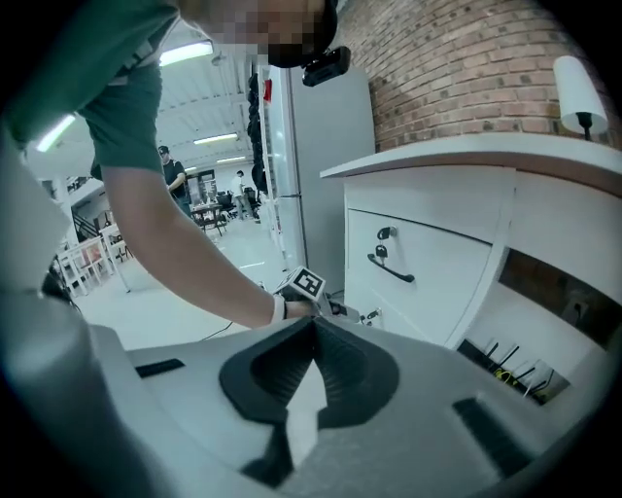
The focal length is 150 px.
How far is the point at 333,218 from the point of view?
0.779 meters

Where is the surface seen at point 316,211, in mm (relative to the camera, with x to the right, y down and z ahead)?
(12, -164, 729)

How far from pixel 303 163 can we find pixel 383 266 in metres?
0.591

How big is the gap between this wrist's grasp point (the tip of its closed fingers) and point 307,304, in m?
0.160

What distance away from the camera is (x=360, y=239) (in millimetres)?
333

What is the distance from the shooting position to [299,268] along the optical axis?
0.936 ft

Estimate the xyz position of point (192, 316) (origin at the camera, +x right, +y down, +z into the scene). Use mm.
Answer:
(-972, 583, 912)

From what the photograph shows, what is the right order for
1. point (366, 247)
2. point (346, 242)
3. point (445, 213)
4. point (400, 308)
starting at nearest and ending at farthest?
point (445, 213)
point (400, 308)
point (366, 247)
point (346, 242)

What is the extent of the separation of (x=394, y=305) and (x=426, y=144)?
0.267m

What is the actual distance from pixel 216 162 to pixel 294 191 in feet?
19.248

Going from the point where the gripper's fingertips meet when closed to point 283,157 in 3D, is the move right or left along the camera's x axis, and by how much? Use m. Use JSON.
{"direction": "left", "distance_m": 0.145}

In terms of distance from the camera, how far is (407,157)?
12.4cm

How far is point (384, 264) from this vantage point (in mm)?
252

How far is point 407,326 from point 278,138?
0.927 m

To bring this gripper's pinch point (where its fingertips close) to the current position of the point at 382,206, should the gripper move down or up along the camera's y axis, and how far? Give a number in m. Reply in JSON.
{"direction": "up", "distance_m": 0.120}

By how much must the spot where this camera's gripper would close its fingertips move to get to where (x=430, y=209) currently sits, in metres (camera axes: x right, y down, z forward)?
(0.160, -0.098, 0.055)

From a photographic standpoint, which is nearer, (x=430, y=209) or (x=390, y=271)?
(x=430, y=209)

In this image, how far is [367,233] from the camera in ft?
0.991

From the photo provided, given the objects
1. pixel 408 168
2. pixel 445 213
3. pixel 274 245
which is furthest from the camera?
pixel 274 245

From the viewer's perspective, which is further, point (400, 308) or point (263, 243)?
point (263, 243)

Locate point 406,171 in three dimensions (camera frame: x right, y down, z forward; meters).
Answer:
(0.135, -0.105, 0.181)

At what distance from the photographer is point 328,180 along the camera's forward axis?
70.3 centimetres

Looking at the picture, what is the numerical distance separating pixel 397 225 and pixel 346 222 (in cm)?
16.0

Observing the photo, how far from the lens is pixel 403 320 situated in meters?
0.230

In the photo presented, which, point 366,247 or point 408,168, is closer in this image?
point 408,168

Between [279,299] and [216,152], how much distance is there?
640.9 centimetres

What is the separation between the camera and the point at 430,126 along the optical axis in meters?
0.455
